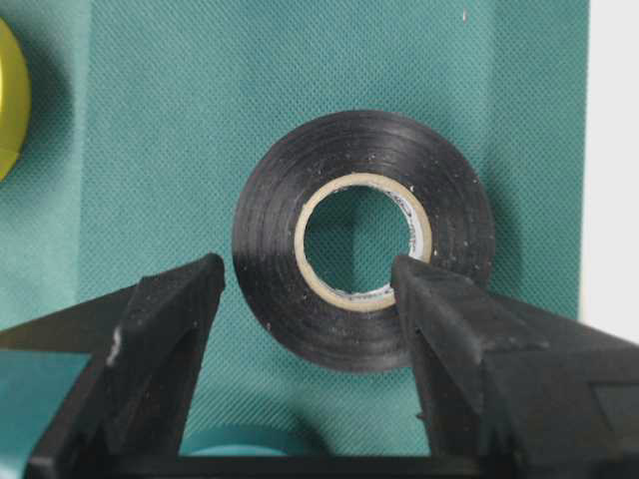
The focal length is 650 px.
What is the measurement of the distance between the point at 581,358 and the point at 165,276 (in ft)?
0.261

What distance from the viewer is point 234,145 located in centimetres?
18.9

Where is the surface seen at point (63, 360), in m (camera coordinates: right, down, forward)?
(-0.034, 0.015, 0.087)

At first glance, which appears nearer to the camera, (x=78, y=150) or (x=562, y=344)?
(x=562, y=344)

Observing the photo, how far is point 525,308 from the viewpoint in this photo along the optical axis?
0.109m

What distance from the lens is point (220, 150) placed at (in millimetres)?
189

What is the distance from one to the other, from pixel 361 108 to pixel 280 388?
8.5cm

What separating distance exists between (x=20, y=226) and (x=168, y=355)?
87mm

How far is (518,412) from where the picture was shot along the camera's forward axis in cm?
8.2

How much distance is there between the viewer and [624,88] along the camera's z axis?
7.41 inches

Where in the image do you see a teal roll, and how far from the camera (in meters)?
(235, 439), 0.177 meters

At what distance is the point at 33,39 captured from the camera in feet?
0.613

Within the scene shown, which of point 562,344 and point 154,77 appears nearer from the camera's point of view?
point 562,344

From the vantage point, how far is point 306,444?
0.189 m

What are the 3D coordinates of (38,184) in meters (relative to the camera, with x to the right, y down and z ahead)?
(-0.080, -0.019, 0.188)

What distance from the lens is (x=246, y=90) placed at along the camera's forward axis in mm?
188

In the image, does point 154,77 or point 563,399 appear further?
point 154,77

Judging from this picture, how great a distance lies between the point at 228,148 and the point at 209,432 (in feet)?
0.269

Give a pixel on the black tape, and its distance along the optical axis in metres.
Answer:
[271, 240], 0.171 metres
